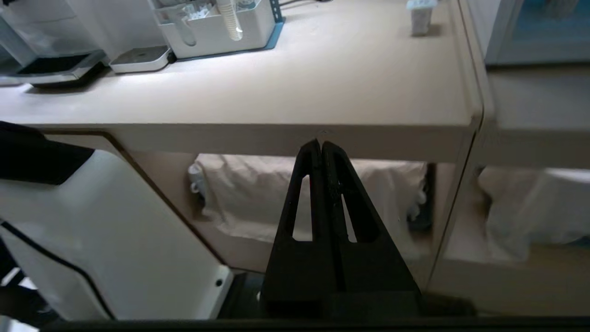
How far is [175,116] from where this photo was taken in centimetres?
66.8

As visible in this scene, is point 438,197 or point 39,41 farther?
point 39,41

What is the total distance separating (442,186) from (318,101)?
1.151 feet

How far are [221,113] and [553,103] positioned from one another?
23.19 inches

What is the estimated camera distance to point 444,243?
0.77 metres

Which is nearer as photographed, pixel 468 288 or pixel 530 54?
pixel 530 54

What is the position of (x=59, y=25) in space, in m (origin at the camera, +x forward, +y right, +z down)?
(0.874, -0.694, -0.417)

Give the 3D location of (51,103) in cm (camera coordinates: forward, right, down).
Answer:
(86.2, -70.7, -18.7)

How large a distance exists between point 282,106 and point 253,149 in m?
0.12

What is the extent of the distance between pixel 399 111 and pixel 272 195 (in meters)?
0.54

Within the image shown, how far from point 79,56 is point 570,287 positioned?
1.53 meters

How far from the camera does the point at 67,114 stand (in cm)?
79.1

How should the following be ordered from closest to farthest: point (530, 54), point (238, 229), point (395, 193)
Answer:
point (530, 54)
point (395, 193)
point (238, 229)

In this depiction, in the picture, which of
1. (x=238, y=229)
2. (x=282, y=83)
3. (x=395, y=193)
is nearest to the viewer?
(x=282, y=83)

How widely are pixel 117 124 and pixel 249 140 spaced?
337mm

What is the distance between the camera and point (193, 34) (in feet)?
2.62

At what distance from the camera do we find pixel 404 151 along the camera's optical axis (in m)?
0.55

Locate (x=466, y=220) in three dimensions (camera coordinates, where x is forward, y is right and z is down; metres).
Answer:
(0.882, 0.505, 0.158)

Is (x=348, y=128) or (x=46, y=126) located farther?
(x=46, y=126)

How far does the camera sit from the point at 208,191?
3.411ft

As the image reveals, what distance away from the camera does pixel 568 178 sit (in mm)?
655

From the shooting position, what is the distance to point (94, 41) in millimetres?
880

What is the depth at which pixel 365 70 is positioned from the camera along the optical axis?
631 mm
